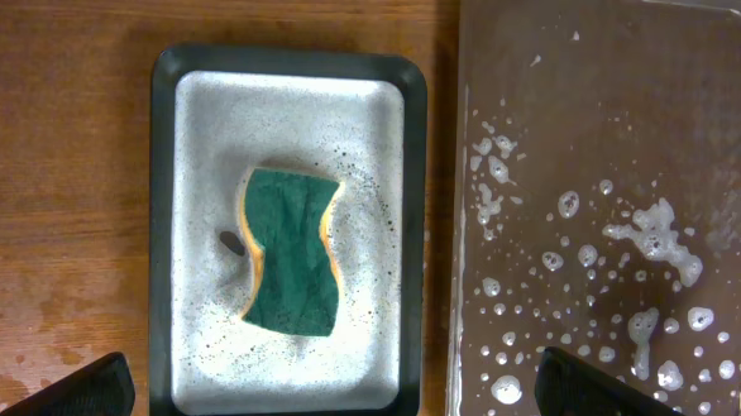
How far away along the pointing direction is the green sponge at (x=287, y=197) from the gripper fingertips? 195 mm
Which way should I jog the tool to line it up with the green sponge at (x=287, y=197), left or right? Left
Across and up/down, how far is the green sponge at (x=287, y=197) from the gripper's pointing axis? 35 mm left / 35 mm down
